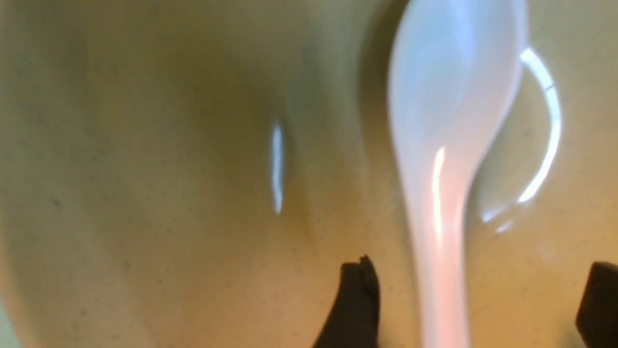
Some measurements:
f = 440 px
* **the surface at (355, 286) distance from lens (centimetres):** 9.9
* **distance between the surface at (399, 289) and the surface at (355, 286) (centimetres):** 8.2
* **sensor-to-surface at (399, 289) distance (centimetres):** 17.5
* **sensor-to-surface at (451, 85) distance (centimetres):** 14.9
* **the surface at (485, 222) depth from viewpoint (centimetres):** 16.4
